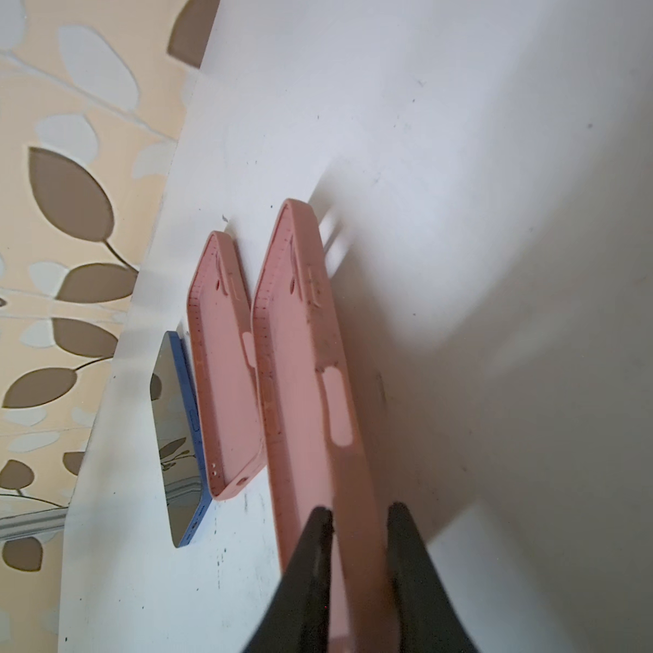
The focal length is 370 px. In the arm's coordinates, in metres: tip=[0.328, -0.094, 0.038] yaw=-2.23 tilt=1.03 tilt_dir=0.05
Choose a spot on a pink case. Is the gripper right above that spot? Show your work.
Pink case: at (216, 309)
Where the gripper would land: (419, 508)
Offset right in the image ≈ -0.168 m
Offset up in the image ≈ 0.093 m
Image right, in the arm's axes = (cos(yaw), sin(yaw)) = (cos(-2.23), sin(-2.23)) = (-0.612, -0.790)
Image up, in the arm's axes = (-sin(yaw), cos(yaw)) = (0.790, -0.612)
Move = offset right × image right + offset up × image up = -0.168 × (-0.612, -0.790) + 0.093 × (0.790, -0.612) = (0.176, 0.076) m
New position = tip + move = (0.328, -0.094) + (0.176, 0.076) = (0.504, -0.018) m
Distance to move = √(0.176² + 0.076²) = 0.192 m
Lined up (within 0.02 m)? 0.192 ≥ 0.02, so no
